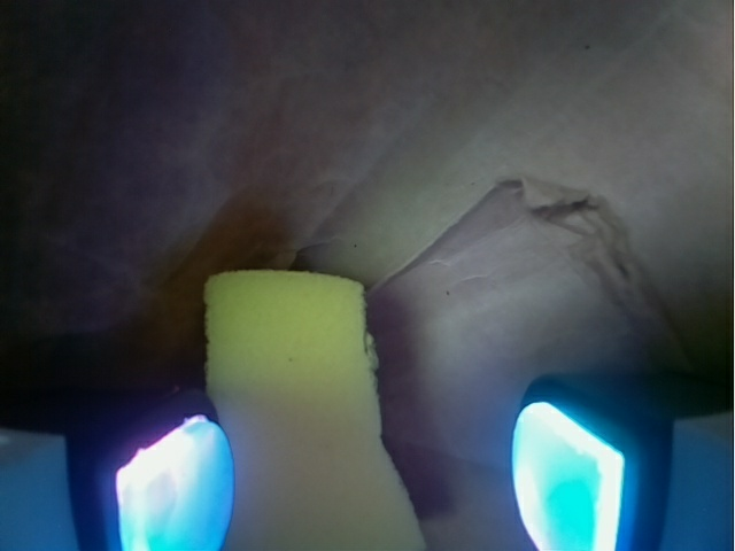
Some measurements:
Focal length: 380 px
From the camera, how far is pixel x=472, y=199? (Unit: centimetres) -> 7.5 centimetres.
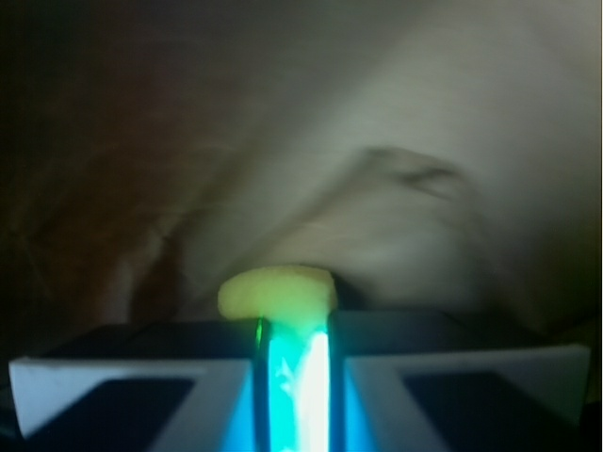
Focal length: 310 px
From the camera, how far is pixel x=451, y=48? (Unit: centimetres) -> 5.6 centimetres.
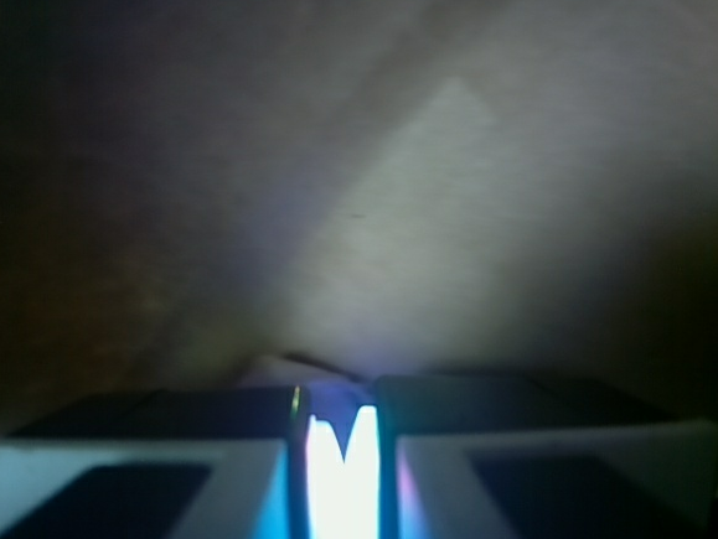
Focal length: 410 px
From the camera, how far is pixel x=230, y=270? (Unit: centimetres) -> 7.5 centimetres.
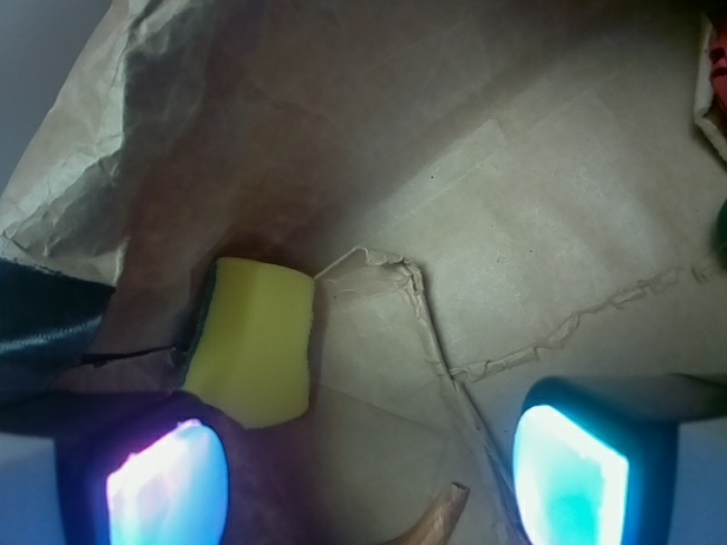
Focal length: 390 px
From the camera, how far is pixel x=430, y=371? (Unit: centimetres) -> 13.2 centimetres.
